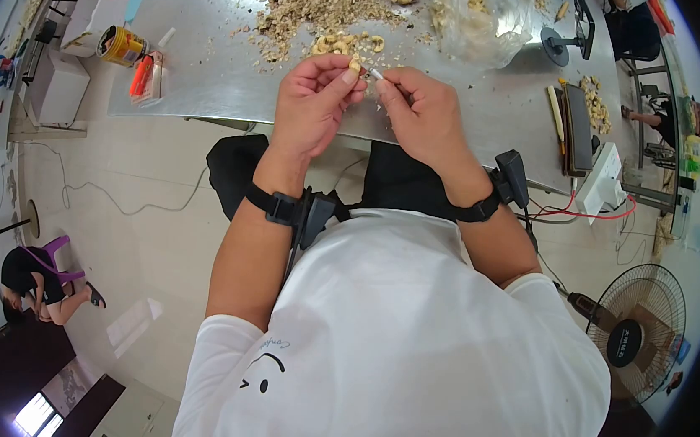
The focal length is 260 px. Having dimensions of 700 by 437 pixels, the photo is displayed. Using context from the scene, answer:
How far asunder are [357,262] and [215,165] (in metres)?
0.41

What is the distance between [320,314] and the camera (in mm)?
249

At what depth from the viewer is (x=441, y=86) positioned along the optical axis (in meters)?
0.23

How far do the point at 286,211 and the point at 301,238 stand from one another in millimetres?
48

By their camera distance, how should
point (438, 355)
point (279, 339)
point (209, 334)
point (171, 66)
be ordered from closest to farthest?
1. point (438, 355)
2. point (279, 339)
3. point (209, 334)
4. point (171, 66)

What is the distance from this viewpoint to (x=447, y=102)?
0.23m

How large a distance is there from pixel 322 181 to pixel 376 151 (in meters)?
0.59

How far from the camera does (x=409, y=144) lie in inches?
10.21

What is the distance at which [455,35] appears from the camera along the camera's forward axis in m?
0.24

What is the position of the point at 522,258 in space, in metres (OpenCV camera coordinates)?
(0.231, 0.056, 0.285)

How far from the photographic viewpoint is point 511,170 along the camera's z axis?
25.8 centimetres

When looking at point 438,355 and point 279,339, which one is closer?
point 438,355

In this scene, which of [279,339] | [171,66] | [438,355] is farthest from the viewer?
[171,66]

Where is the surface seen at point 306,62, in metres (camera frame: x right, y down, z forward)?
(-0.049, -0.178, 0.251)

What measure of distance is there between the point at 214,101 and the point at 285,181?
183 mm

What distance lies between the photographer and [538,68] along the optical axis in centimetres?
32.0

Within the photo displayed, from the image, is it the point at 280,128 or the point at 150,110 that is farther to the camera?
the point at 150,110

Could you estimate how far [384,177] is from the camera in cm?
45.8

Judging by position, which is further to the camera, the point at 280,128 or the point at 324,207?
the point at 324,207

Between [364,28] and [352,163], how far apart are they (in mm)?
747

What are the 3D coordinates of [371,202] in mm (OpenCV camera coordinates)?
(39, -29, 463)

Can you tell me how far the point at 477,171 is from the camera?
26.6 cm

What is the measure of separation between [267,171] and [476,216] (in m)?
0.26
